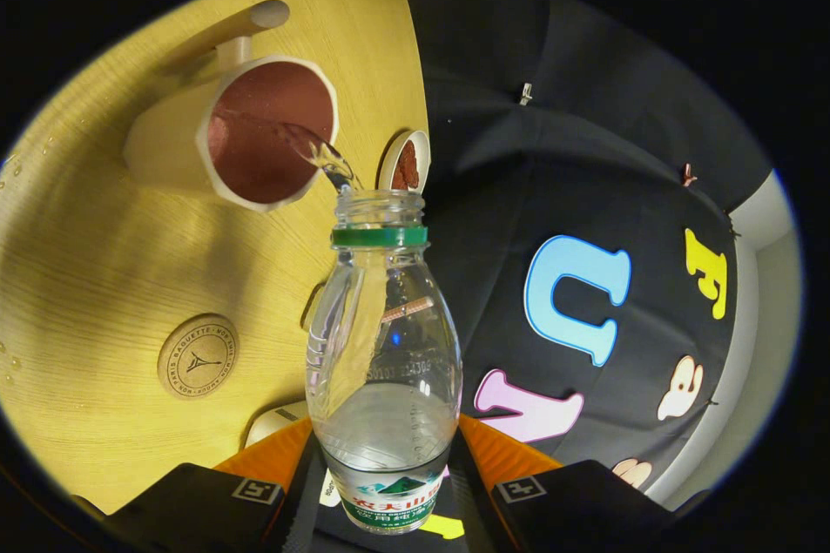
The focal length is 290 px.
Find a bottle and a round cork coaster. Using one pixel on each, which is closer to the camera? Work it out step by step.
Bottle: at (384, 372), depth ≈ 9.1 cm
Round cork coaster: at (198, 354), depth ≈ 20.2 cm
Comparison: 9.1 < 20.2
Closer: bottle
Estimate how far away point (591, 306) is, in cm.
57.2
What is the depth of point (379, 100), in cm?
34.1
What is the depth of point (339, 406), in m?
0.09
